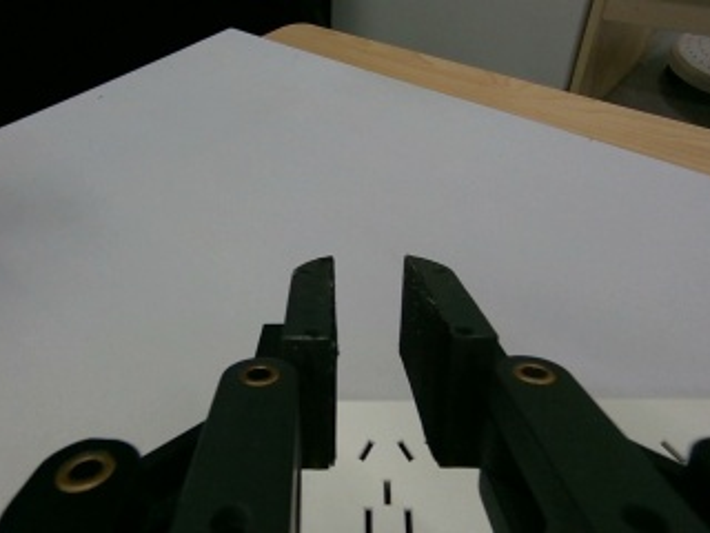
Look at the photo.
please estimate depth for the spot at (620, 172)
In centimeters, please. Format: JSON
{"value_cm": 31.1}
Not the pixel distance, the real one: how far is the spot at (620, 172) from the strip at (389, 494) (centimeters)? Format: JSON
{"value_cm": 25.5}
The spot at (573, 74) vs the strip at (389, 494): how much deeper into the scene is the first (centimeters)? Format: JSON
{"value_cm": 114.7}
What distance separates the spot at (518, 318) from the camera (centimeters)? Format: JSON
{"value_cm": 23.6}
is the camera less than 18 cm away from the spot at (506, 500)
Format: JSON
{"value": true}
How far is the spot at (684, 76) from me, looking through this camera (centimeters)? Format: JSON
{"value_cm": 148.4}
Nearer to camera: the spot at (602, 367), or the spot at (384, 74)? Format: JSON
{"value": "spot at (602, 367)"}
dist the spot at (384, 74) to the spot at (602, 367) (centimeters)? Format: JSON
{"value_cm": 35.1}
